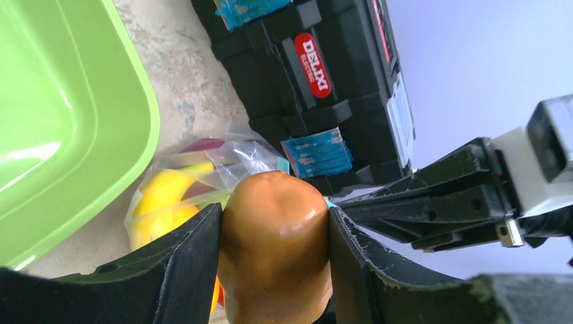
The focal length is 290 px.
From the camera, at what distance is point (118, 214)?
277 mm

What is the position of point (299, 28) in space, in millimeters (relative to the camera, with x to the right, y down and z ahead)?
(10, -147, 316)

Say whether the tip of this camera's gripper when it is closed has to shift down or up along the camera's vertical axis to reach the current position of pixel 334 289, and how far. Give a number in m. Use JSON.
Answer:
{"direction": "down", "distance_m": 0.028}

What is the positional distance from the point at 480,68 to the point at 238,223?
23.26 inches

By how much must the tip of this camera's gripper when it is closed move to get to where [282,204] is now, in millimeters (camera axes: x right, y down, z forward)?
(4, -5, -13)

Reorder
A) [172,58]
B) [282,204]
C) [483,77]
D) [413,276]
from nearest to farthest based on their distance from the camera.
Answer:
[413,276] < [282,204] < [172,58] < [483,77]

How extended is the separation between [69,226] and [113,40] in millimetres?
137

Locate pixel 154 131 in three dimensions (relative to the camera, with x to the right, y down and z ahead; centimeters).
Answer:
(-10.8, -2.5, 23.0)

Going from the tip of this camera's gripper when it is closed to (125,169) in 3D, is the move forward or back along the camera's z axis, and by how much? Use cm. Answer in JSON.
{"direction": "forward", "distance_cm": 6.4}

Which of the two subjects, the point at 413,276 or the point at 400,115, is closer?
the point at 413,276

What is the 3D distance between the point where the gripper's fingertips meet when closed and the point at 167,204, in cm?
13.3

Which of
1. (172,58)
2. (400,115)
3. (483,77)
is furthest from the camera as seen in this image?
(483,77)

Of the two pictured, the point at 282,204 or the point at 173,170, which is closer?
the point at 282,204

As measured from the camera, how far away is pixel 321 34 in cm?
32.8

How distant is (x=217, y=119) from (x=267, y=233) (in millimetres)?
300

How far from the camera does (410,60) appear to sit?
1.950ft

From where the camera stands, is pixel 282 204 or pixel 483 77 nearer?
pixel 282 204

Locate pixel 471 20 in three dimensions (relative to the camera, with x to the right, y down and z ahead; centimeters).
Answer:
(33.3, -26.2, 53.0)

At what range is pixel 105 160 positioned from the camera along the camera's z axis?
0.230 meters

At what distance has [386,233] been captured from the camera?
0.253m

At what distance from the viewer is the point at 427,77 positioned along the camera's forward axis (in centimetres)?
58.5

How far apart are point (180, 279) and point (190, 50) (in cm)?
34.9

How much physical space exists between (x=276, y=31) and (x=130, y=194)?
0.762 ft

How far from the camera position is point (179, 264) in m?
0.085

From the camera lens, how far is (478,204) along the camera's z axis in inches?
7.76

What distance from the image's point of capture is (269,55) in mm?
337

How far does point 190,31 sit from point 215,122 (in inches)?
4.74
